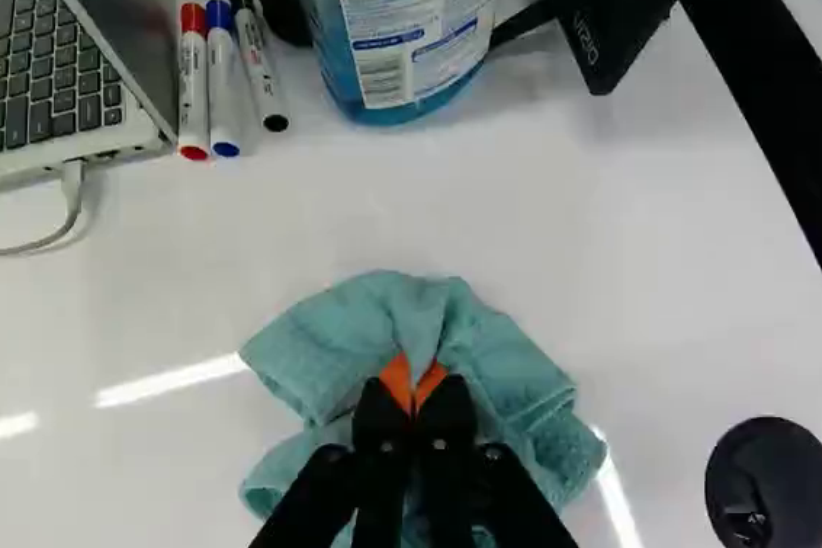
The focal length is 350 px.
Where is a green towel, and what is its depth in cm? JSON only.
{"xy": [336, 339], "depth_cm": 18.2}
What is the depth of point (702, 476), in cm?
20.4
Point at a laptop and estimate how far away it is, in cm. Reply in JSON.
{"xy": [58, 67], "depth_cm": 24.0}
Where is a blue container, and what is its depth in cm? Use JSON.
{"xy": [400, 12], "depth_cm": 16.6}
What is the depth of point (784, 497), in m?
0.201
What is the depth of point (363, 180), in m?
0.238
